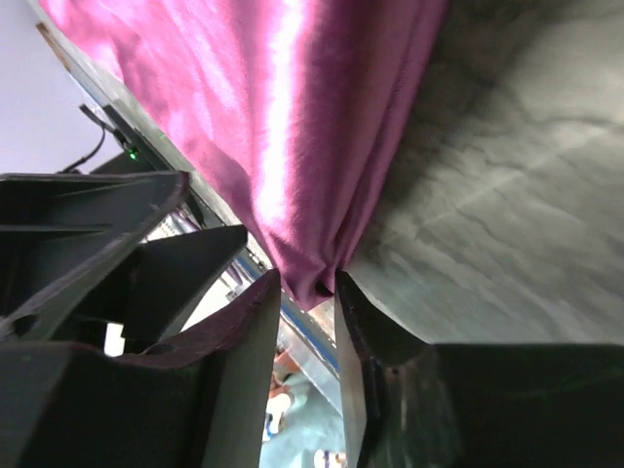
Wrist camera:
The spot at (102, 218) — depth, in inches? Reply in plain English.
From where the picture was taken, the spot at (102, 218) is about 6.3 in away.

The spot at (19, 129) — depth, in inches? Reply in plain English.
From where the picture was taken, the spot at (19, 129) is about 23.7 in away.

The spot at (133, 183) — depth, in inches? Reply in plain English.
From where the picture was taken, the spot at (133, 183) is about 6.4 in away.

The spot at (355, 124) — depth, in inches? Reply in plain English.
From where the picture was taken, the spot at (355, 124) is about 3.0 in away.

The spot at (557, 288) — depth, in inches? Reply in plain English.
From where the picture was taken, the spot at (557, 288) is about 2.8 in away.

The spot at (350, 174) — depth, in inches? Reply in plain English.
From where the picture was taken, the spot at (350, 174) is about 3.5 in away.

